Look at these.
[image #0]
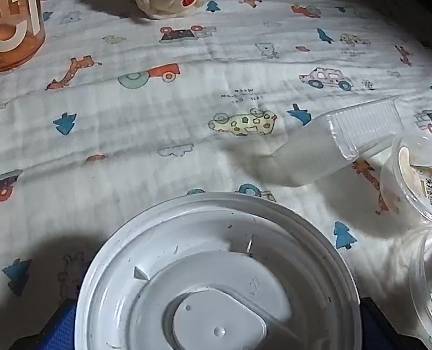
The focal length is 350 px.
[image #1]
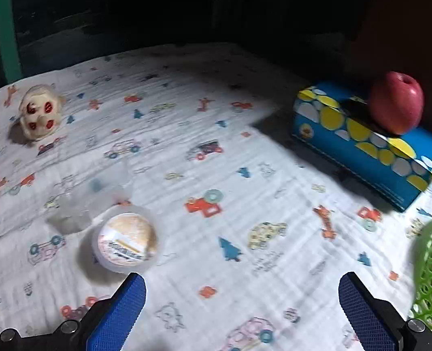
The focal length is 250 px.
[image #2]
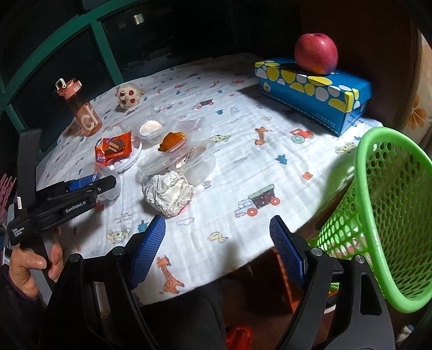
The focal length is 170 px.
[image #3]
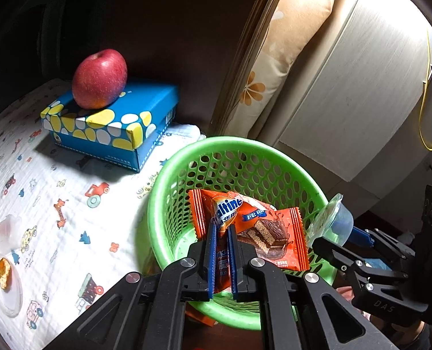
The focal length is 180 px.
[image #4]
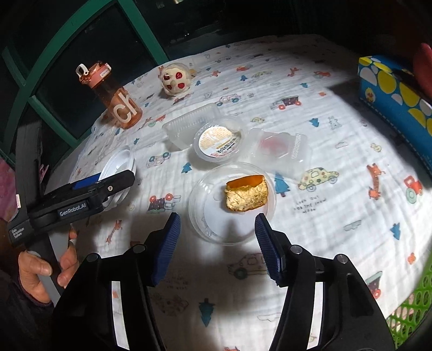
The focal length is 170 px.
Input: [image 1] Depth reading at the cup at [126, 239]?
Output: Roughly 21.7 centimeters.
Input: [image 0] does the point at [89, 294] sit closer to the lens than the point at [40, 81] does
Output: yep
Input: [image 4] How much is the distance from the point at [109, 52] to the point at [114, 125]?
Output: About 29.5 centimeters.
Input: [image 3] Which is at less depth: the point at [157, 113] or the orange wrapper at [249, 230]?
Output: The orange wrapper at [249, 230].
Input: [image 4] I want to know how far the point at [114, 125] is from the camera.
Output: It's about 47.5 centimeters away.
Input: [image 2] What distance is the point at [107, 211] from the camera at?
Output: It's 23.0 centimeters away.
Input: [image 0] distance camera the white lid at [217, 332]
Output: Maybe 11.0 centimeters.
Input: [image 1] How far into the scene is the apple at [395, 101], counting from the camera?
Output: 24.1 centimeters.
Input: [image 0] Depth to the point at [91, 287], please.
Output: Somewhere near 10.7 centimeters.
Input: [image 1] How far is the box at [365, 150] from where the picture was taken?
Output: I'd estimate 28.8 centimeters.
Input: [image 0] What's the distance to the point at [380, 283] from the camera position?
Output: Around 18.0 centimeters.
